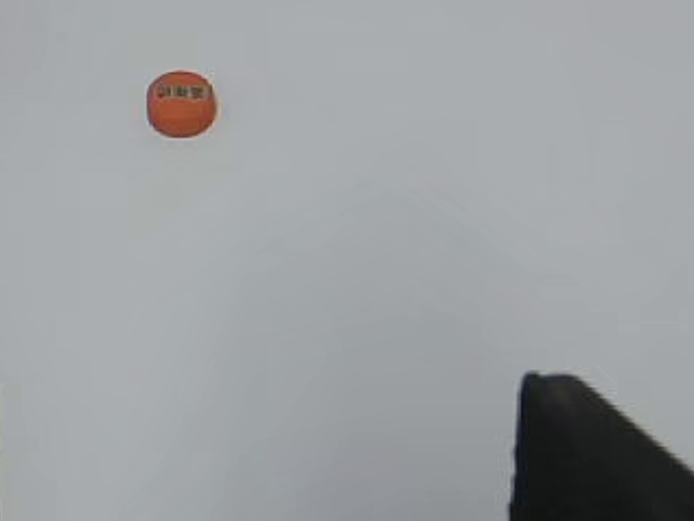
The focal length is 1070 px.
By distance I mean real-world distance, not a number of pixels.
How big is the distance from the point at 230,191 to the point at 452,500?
0.515 ft

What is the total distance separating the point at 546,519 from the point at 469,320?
0.313m

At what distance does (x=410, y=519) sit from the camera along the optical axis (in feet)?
1.230

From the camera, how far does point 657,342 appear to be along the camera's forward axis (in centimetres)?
42.5

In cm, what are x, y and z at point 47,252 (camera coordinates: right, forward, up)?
(-12.0, 42.4, 0.3)

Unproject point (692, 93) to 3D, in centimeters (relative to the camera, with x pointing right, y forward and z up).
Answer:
(15.7, 50.3, 7.7)

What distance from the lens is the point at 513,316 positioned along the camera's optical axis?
1.396 feet

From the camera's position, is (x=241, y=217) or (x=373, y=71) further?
(x=373, y=71)

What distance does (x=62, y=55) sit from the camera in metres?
0.487

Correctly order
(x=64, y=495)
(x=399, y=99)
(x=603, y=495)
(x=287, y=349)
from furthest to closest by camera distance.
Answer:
(x=399, y=99) → (x=287, y=349) → (x=64, y=495) → (x=603, y=495)

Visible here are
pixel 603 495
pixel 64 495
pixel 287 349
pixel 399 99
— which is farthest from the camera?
pixel 399 99

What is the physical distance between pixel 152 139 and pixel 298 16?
0.103 m

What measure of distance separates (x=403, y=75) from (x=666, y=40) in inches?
5.08

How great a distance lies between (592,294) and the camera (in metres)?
0.435

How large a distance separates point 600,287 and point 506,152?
7.6cm

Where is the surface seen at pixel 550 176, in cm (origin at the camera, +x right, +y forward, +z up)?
(8.7, 46.8, 3.6)

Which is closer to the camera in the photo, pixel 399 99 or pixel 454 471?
pixel 454 471

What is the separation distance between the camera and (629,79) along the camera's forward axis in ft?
1.658

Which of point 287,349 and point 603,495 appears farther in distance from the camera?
point 287,349

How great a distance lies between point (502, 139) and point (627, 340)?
10.7 cm

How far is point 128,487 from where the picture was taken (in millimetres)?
372

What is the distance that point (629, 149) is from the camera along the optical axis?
481 mm

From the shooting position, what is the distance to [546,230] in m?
0.451
